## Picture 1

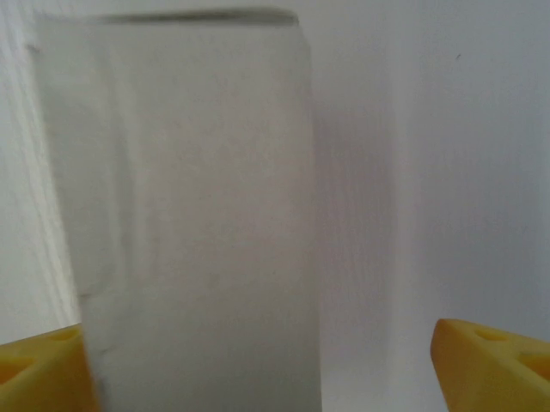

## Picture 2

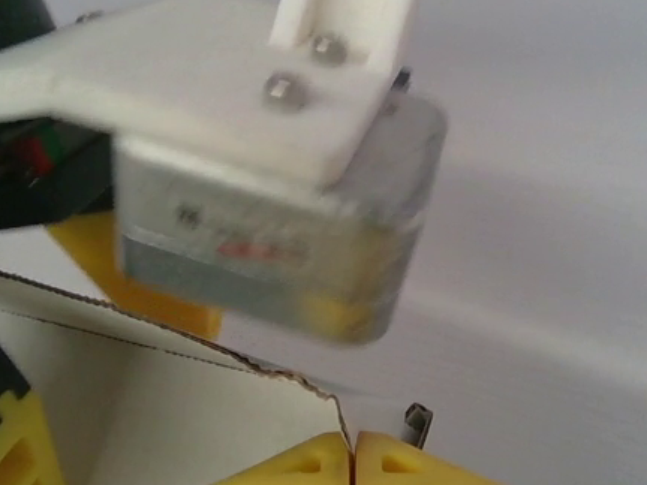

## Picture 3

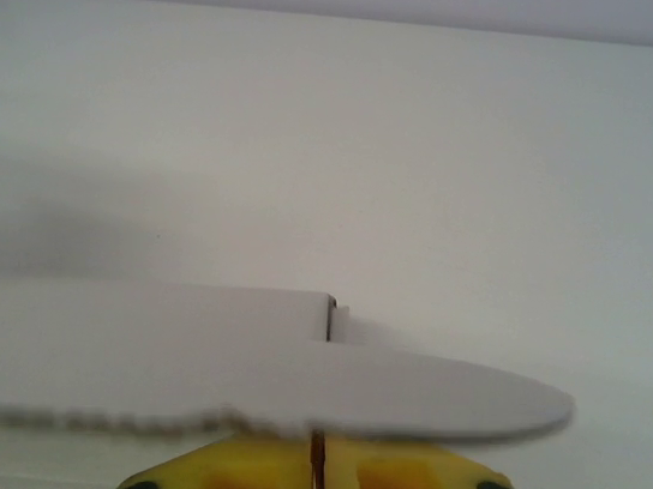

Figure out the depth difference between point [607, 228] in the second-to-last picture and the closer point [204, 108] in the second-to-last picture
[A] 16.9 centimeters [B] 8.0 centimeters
[A]
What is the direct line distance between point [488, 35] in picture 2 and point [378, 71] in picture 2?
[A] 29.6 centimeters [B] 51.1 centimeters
[A]
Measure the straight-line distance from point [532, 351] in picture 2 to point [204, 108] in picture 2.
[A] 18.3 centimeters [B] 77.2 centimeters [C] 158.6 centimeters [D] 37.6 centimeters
[A]
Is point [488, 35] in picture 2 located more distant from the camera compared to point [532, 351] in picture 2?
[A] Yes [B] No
[A]
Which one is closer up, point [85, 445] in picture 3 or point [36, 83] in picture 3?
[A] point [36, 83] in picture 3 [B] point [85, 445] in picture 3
[B]
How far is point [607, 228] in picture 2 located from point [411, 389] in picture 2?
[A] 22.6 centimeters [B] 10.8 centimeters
[B]
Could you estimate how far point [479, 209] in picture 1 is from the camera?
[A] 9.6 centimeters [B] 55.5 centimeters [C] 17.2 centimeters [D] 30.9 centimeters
[C]
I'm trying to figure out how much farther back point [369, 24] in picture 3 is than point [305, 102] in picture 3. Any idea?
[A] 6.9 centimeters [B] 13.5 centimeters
[B]
